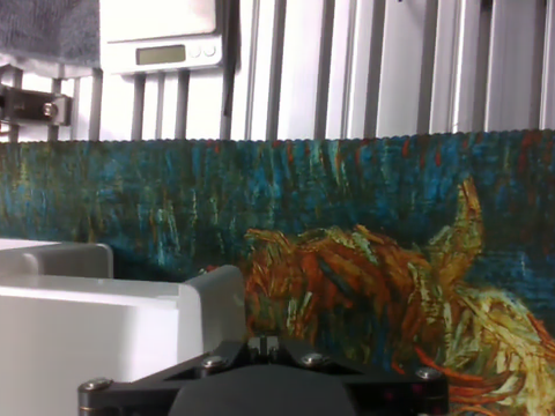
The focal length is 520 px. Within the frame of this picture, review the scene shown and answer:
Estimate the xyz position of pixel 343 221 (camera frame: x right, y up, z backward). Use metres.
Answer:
(0.053, -0.011, -0.414)

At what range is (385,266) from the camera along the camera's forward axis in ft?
1.337

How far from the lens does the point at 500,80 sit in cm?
39.5

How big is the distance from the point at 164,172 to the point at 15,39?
172 mm

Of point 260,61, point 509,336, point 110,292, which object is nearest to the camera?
point 110,292

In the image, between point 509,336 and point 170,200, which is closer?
point 509,336

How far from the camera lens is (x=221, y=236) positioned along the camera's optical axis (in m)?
0.433

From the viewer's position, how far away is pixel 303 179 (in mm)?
420

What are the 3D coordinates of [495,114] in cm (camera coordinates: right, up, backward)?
(16.4, 7.0, -39.5)

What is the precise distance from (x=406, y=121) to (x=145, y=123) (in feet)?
0.717

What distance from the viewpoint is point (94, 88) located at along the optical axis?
45.7cm

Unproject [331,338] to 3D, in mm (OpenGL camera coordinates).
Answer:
(42, -103, -414)

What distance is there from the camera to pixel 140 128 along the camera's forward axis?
1.477 ft

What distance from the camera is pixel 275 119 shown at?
0.428 metres

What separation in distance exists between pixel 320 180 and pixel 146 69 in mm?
171

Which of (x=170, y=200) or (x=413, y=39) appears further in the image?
(x=170, y=200)

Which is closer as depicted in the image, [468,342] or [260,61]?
[468,342]

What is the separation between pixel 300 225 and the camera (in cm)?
42.1

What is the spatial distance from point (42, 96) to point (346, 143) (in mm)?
265

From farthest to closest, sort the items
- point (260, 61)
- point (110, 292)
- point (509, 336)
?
1. point (260, 61)
2. point (509, 336)
3. point (110, 292)

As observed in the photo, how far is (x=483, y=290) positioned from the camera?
39.3 centimetres

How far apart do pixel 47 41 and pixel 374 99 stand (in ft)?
0.929

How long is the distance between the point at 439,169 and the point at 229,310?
205mm
